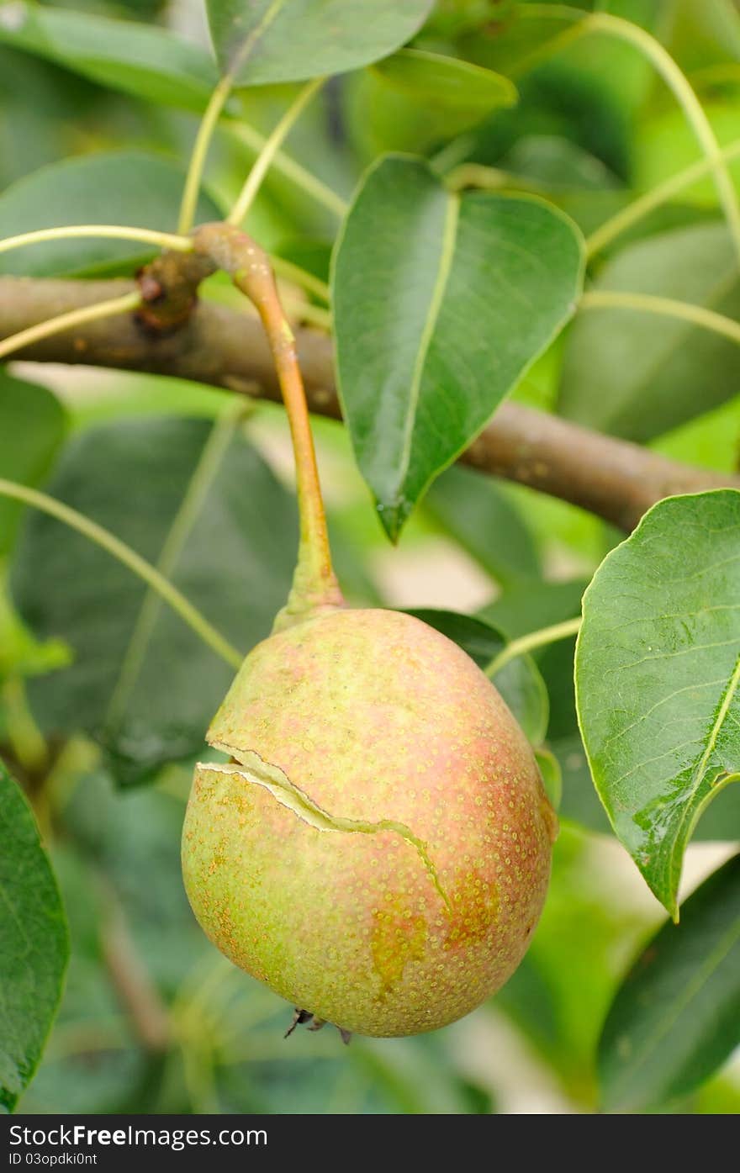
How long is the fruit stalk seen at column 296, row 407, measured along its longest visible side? 61 mm
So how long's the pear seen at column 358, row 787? 115 mm
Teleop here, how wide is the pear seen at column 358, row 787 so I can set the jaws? 49 mm
